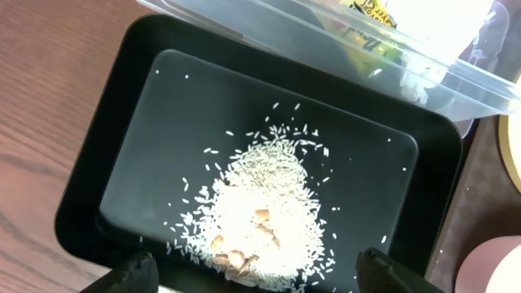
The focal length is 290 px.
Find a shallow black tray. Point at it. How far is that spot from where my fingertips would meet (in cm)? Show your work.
Where the fingertips would meet: at (251, 266), depth ≈ 9.5 cm
Shallow black tray: at (397, 210), depth ≈ 25.7 cm
Forward = object depth - fingertip depth = 25.7 - 9.5 = 16.2 cm
Right of the fingertips ≈ 12.7 cm
Down from the fingertips ≈ 0.8 cm
Distance = √(forward² + right² + down²) = √(16.2² + 12.7² + 0.8²) = 20.6 cm
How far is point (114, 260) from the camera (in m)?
0.216
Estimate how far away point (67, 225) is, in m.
0.210
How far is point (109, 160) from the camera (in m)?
0.238
